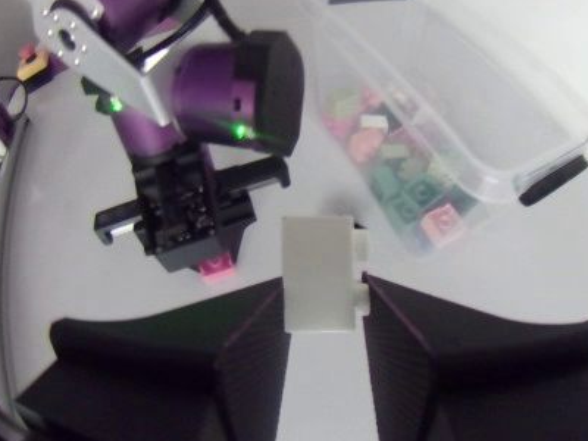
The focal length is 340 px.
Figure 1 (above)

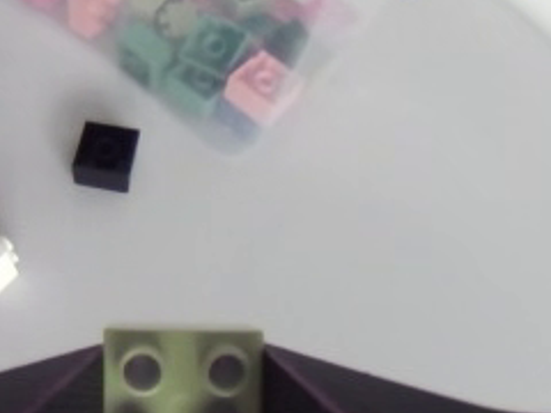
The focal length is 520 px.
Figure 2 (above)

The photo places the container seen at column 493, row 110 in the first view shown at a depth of 311 mm.
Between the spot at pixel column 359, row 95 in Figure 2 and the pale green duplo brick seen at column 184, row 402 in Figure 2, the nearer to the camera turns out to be the pale green duplo brick seen at column 184, row 402 in Figure 2.
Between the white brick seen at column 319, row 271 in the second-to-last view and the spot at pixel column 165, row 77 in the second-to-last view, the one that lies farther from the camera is the spot at pixel column 165, row 77 in the second-to-last view.
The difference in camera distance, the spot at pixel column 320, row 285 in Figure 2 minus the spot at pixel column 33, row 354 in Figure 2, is 61 mm.
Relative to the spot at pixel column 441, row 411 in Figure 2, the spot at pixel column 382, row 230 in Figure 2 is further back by 255 mm.
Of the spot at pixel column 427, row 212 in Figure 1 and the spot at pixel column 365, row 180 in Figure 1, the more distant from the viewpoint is the spot at pixel column 365, row 180 in Figure 1.
